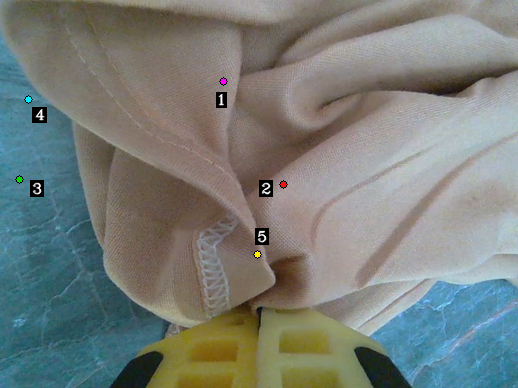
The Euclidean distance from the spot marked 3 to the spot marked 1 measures 5.5 centimeters.
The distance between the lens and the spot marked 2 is 8.1 centimeters.
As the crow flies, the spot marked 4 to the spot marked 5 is 6.5 centimeters.
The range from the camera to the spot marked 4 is 7.4 centimeters.
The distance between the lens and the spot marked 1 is 7.5 centimeters.
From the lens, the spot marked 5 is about 7.7 centimeters away.
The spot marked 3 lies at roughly 7.7 centimeters from the camera.
